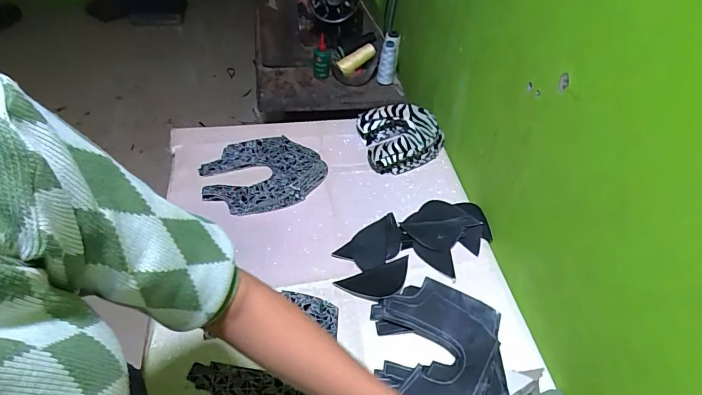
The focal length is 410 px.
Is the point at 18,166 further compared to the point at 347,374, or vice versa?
the point at 347,374

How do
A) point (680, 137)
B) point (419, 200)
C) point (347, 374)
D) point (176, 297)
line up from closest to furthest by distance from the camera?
point (176, 297) < point (347, 374) < point (680, 137) < point (419, 200)

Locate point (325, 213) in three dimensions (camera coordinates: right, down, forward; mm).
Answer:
(-51, 33, 815)

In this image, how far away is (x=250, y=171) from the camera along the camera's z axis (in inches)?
34.37

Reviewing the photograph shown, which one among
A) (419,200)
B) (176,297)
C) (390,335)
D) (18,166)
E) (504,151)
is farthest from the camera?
(419,200)

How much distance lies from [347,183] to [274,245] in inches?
8.84

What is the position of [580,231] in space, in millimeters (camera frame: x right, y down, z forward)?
(313, 46, 555)

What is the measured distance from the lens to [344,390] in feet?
1.182

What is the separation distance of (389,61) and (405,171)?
386 millimetres

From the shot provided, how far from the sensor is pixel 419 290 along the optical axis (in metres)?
0.689

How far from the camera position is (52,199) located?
207 millimetres

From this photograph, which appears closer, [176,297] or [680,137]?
[176,297]

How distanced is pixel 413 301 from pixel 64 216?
54.2cm

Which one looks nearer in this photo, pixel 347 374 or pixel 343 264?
pixel 347 374

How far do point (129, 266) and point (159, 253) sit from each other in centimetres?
2.2

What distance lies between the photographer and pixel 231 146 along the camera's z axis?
2.966ft

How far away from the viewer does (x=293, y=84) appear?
1.119m

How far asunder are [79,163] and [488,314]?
0.600 m

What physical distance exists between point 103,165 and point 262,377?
44.0 centimetres

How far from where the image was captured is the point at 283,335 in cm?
36.0

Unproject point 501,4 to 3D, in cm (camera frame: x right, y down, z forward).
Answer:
(31.4, -40.4, 85.1)

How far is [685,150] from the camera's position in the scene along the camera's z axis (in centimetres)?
40.5

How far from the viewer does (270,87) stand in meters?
1.152
